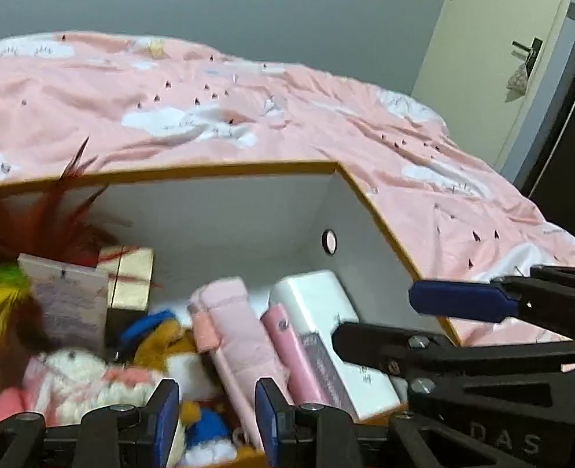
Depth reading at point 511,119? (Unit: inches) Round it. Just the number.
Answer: 82
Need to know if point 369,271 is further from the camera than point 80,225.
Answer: yep
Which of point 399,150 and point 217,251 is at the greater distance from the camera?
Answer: point 399,150
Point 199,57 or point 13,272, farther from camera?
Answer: point 199,57
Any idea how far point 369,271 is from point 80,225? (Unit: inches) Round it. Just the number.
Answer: 9
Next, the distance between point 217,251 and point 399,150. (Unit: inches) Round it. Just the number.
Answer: 25
